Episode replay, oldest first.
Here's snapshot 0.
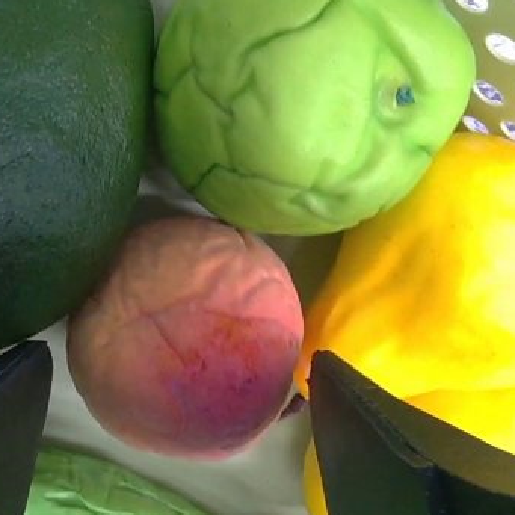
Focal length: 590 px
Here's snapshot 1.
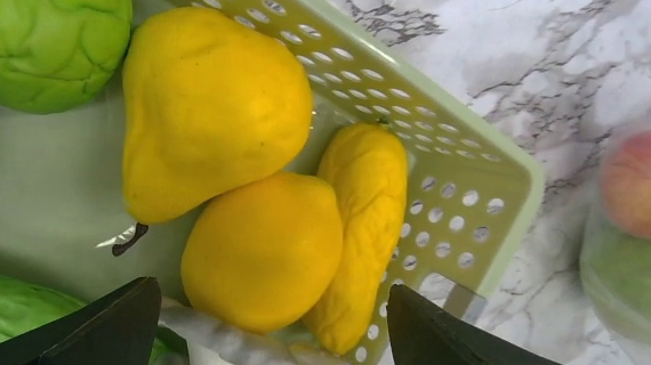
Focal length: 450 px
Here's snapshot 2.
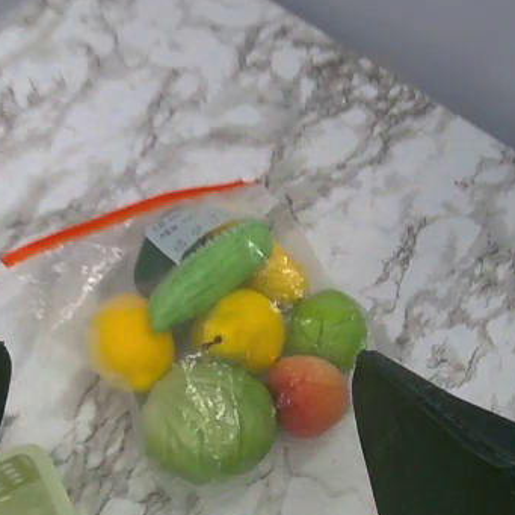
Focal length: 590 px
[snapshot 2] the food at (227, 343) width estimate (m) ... 0.064
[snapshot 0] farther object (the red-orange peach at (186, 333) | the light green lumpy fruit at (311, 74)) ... red-orange peach
